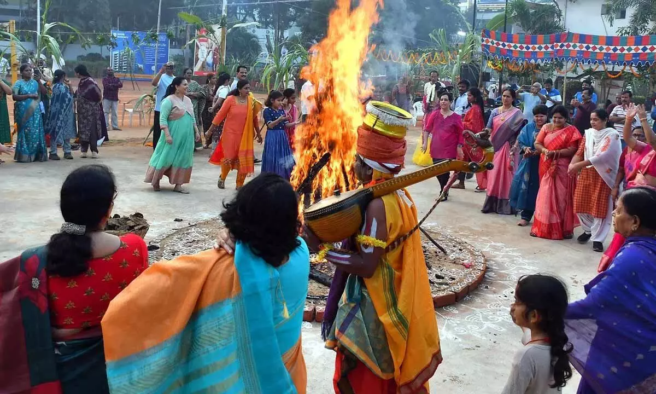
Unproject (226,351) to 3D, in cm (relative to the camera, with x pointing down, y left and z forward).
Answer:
(53, 35, 197)

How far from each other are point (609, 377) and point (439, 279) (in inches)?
117

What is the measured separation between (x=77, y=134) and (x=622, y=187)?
35.0 feet

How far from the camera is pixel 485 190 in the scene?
36.2ft

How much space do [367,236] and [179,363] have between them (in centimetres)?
117

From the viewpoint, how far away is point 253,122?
31.9 ft

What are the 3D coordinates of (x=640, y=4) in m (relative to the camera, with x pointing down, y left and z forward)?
(-9.50, -15.44, 28.36)

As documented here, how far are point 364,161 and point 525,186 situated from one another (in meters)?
6.19

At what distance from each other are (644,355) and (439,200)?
1270 mm

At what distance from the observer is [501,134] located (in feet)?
30.9

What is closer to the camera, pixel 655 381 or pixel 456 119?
pixel 655 381

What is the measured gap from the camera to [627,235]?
115 inches

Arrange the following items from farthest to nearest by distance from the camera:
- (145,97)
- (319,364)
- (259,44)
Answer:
(259,44) → (145,97) → (319,364)

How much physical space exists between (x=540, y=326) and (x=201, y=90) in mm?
13279

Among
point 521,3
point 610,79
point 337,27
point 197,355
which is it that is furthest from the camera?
point 521,3

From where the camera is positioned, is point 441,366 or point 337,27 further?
point 337,27

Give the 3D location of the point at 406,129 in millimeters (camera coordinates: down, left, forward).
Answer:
(-382, -444, 3248)

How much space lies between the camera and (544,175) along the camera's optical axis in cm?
812

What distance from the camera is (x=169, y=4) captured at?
137ft

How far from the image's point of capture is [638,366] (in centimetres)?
279

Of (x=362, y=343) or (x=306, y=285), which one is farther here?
(x=362, y=343)

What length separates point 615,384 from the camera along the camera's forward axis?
9.30ft

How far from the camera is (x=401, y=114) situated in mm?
3158
